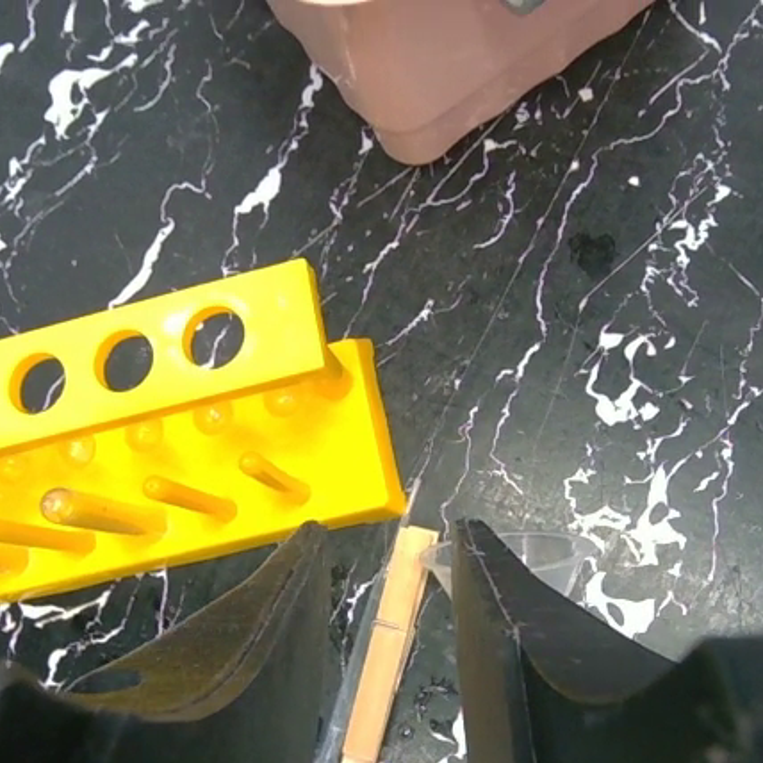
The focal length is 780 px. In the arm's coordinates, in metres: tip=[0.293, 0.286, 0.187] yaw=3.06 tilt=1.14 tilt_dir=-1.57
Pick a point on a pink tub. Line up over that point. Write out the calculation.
Pink tub: at (446, 61)
Spot straight below the gripper: (467, 590)
Error right in the image ≈ 0.005 m (measured parallel to the ground, though from here the point appears left of the landing spot)
Error up in the image ≈ 0.185 m
Image right, in the arm's axes = (cos(yaw), sin(yaw)) = (cos(3.06), sin(3.06)) = (-0.997, 0.082)
Image up, in the arm's axes = (-sin(yaw), cos(yaw)) = (-0.082, -0.997)
Move = error right · image right + error up · image up = 0.005 · (-0.997, 0.082) + 0.185 · (-0.082, -0.997) = (-0.020, -0.184) m
Goal = tip + move = (0.293, 0.286) + (-0.020, -0.184) = (0.273, 0.102) m
Length of the move = √((-0.020)² + (-0.184)²) = 0.185 m
Lined up to begin with (within 0.02 m)? 0.185 ≥ 0.02, so no
